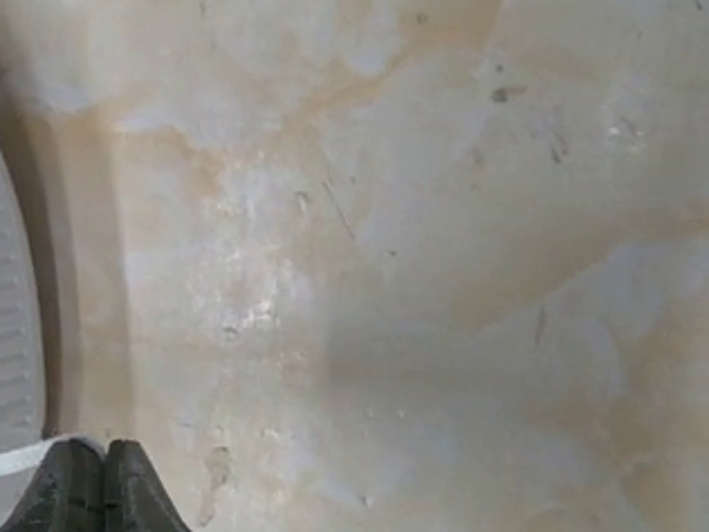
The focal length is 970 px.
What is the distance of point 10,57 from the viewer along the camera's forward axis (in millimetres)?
187

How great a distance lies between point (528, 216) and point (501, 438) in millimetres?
35

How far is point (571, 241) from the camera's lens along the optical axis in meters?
0.149

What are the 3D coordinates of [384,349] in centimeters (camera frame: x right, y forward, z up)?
(0.4, 16.4, -1.4)

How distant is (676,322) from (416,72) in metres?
0.051

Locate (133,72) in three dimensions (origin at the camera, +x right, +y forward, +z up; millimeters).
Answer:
(-40, 175, 35)

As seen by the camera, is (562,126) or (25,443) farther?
(25,443)

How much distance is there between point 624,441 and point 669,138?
0.043m

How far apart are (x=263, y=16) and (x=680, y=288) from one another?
0.075 meters

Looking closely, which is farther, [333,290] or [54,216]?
[54,216]

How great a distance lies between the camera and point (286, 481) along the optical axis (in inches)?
6.95

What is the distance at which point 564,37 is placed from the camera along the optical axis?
14.5 centimetres

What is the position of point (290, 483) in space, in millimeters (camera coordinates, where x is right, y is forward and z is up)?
(-12, 176, -39)

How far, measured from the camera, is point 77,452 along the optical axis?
12.8cm

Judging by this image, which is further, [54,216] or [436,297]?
[54,216]

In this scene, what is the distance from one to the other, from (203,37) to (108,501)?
3.49 inches

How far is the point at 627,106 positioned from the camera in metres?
0.144

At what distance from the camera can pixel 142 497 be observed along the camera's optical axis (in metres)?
0.110

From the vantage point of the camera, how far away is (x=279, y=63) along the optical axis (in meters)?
0.164

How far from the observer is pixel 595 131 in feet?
0.479
